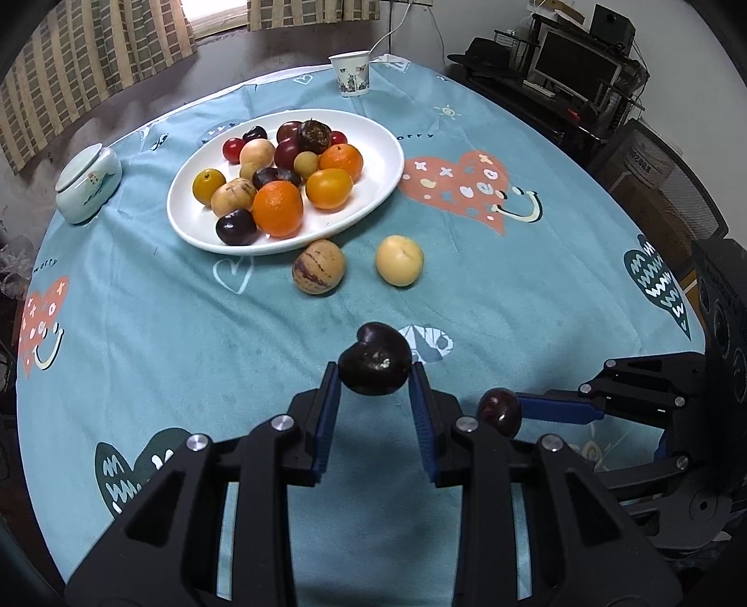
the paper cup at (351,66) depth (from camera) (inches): 14.5
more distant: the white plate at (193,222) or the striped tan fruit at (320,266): white plate
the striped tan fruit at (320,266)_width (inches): 1.6
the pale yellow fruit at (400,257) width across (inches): 1.4
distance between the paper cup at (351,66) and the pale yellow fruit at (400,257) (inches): 15.7
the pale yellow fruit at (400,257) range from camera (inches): 8.0
